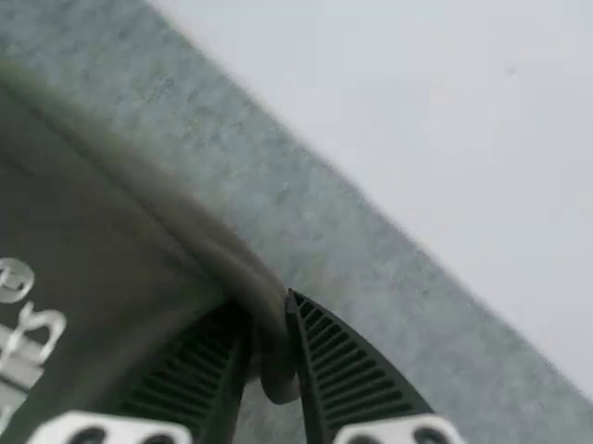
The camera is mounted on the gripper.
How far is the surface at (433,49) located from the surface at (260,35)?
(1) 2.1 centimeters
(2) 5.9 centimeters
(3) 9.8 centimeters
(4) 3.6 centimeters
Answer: 3
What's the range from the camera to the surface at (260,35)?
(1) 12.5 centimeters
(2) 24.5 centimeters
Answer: 2
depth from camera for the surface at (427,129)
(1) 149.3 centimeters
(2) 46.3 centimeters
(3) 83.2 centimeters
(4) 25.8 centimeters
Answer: 4
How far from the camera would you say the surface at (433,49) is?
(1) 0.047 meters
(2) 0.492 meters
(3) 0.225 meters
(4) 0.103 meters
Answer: 3
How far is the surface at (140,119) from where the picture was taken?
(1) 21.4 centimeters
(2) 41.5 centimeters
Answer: 1
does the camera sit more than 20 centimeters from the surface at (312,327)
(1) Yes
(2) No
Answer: 2
